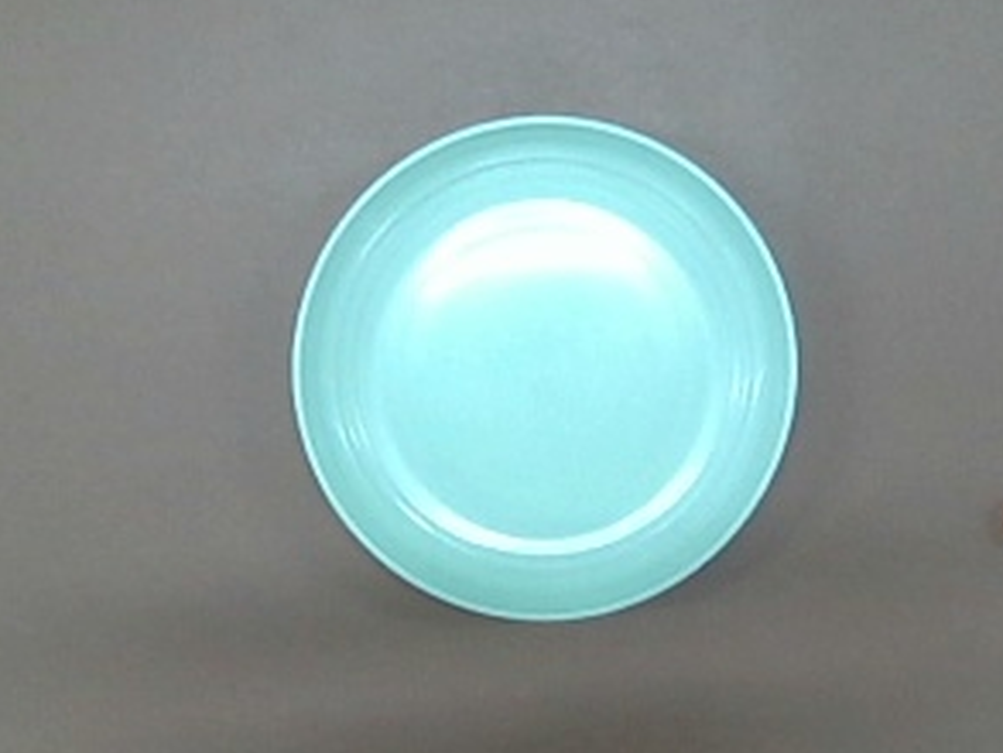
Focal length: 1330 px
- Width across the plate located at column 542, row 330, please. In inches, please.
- 7.7 in.
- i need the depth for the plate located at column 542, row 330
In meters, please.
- 0.538 m.
